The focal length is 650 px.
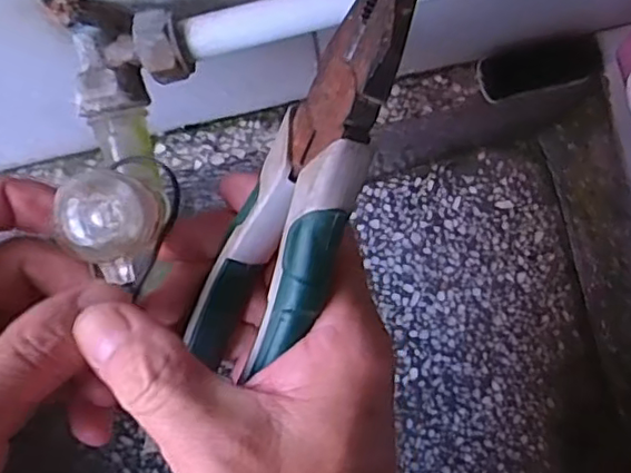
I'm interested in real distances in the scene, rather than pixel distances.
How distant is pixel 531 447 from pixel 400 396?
0.467 ft

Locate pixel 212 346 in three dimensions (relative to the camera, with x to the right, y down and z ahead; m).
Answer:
(-0.036, 0.040, 0.251)

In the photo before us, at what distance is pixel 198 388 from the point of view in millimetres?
207

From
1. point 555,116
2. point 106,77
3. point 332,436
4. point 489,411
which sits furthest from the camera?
point 489,411

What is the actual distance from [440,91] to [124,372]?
0.308 m

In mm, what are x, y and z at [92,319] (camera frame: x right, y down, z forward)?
(-65, 25, 217)

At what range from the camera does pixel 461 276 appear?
64.2 centimetres

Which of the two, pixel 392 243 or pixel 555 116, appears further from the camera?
pixel 392 243

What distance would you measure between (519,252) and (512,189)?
0.211 feet

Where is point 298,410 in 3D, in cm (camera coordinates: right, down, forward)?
(-0.4, 5.3, 20.7)

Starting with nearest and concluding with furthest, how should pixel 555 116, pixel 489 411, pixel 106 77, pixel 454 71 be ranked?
pixel 106 77, pixel 454 71, pixel 555 116, pixel 489 411

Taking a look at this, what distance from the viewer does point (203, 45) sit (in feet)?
0.849

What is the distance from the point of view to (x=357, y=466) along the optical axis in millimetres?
208

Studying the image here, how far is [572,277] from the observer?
63.1 cm

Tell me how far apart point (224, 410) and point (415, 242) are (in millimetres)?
463

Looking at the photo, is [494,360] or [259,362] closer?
[259,362]

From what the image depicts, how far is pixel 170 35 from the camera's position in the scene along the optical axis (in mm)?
254

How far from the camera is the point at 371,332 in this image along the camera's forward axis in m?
0.218

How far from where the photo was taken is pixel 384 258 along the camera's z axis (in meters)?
0.650

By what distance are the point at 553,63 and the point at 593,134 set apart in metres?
0.141

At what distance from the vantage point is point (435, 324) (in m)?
0.644

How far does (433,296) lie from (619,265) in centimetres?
18.7
